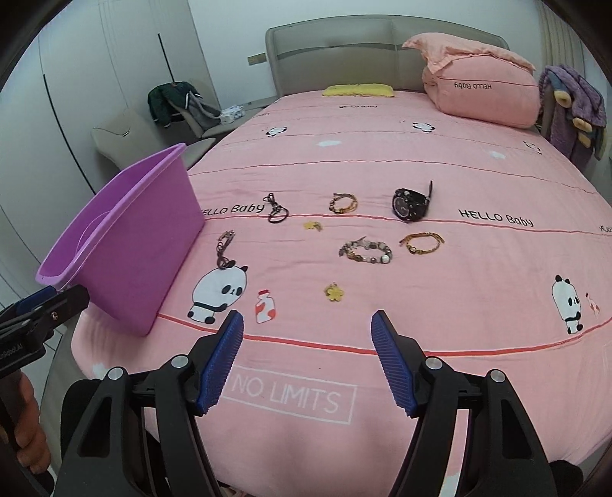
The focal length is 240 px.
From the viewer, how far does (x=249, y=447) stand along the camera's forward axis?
7.52 inches

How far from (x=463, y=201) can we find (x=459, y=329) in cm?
29.3

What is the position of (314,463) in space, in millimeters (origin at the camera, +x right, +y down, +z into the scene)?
(7, 205, 172)

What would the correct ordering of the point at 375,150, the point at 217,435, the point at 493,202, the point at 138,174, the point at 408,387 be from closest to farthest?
the point at 408,387 → the point at 217,435 → the point at 493,202 → the point at 138,174 → the point at 375,150

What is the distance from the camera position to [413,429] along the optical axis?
6.93 inches

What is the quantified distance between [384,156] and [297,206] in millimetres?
304

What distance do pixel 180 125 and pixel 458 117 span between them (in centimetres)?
185.7

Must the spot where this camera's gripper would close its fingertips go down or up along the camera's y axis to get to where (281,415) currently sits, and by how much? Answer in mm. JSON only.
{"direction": "down", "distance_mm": 130}

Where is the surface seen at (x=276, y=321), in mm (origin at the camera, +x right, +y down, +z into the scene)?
(-40, 78, 294)

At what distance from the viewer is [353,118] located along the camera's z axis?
0.849 m

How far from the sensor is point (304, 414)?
0.691 feet

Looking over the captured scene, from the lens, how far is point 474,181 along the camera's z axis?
1.449ft

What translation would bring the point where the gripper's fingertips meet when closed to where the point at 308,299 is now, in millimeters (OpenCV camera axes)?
(0, 14, 181)

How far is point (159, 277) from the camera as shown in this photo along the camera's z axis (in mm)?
340

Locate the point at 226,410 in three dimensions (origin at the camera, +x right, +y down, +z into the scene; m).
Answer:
(-0.095, 0.175, 0.223)

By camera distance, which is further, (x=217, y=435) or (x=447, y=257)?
(x=447, y=257)

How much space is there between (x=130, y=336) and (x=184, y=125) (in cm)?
179.5

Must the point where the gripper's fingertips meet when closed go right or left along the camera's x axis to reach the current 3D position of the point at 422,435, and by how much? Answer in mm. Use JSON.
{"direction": "right", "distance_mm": 29}

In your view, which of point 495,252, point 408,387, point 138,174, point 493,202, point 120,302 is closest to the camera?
point 408,387

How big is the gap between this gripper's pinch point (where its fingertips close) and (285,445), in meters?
0.170

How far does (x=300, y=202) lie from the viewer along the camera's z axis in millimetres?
468

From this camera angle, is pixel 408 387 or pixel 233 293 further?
pixel 233 293

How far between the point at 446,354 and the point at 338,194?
35.5 centimetres

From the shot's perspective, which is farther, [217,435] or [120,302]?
[120,302]

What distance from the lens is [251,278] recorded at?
0.352m

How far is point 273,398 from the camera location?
0.747ft

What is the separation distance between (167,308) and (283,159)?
505 mm
